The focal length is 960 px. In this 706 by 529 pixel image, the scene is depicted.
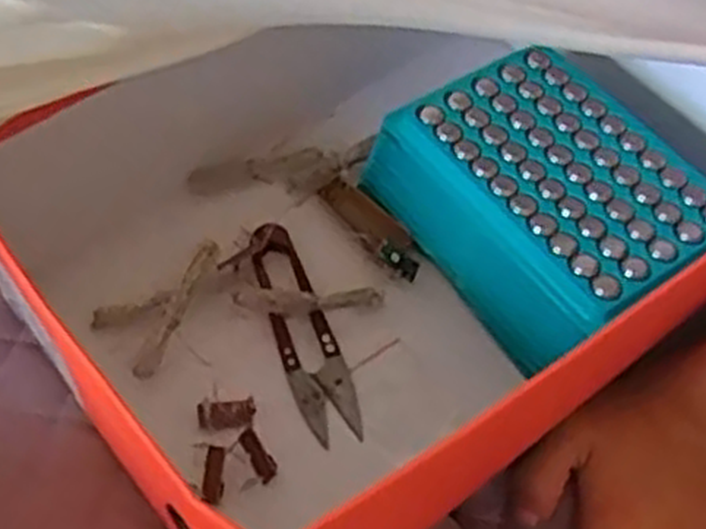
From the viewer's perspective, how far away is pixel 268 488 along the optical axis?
14.12 inches

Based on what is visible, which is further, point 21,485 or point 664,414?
point 664,414

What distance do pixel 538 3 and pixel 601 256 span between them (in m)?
0.139

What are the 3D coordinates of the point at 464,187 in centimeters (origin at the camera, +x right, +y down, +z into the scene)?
(4.6, -3.2, 40.0)

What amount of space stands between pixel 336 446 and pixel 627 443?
0.405 feet

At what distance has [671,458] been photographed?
404mm

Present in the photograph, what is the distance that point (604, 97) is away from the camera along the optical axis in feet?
1.380

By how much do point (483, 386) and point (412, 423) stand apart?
3.4cm

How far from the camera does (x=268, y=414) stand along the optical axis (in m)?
0.374

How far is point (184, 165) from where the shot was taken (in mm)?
435

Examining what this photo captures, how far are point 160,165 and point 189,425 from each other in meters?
0.126

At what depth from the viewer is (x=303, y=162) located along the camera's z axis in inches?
17.58

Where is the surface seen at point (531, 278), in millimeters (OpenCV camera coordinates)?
(71, 5, 386)

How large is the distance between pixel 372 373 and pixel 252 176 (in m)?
0.112

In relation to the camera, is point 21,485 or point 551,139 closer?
point 21,485

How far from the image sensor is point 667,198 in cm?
39.5

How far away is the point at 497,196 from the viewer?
0.387 metres

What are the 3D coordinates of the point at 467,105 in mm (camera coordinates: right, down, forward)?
(49, -68, 412)

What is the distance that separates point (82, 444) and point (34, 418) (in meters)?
0.023

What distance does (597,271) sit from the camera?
0.369m
